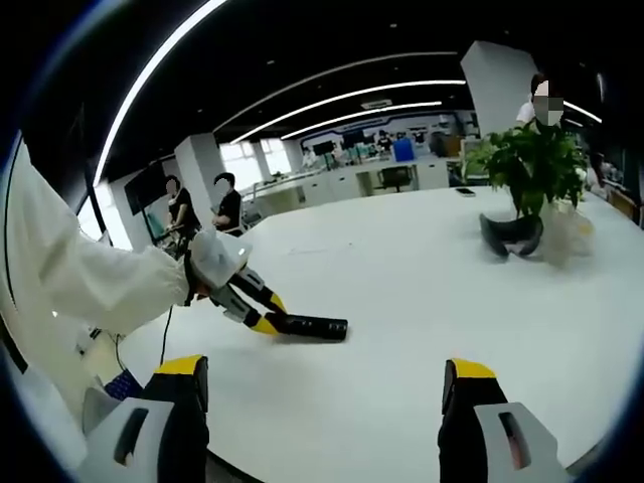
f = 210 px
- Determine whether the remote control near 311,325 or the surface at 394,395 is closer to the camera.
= surface at 394,395
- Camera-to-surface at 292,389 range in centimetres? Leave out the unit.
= 25.7
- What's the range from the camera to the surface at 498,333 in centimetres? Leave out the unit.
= 22.0
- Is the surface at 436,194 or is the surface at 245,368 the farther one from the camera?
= surface at 436,194
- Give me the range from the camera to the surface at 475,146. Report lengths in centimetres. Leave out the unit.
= 164.9
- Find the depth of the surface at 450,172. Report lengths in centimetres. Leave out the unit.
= 203.7
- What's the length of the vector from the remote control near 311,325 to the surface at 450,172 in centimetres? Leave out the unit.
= 254.8
